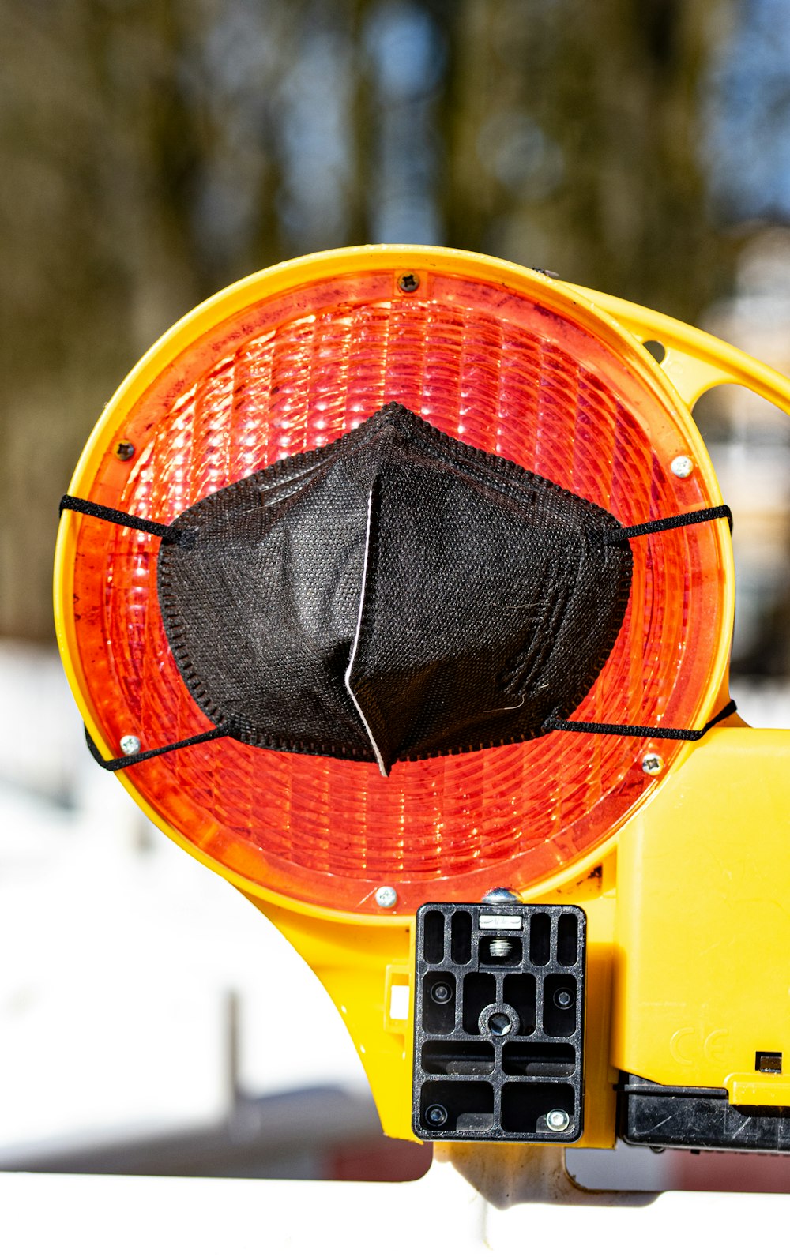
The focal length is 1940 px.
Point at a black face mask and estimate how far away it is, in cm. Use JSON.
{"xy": [390, 598], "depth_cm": 56.0}
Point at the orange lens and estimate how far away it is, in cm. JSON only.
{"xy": [486, 407], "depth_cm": 61.6}
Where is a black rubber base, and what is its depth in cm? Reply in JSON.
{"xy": [498, 1023], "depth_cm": 57.1}
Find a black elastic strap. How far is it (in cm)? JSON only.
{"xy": [637, 726], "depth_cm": 60.1}
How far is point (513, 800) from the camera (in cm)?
62.5
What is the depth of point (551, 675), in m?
0.59
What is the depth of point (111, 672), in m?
0.62
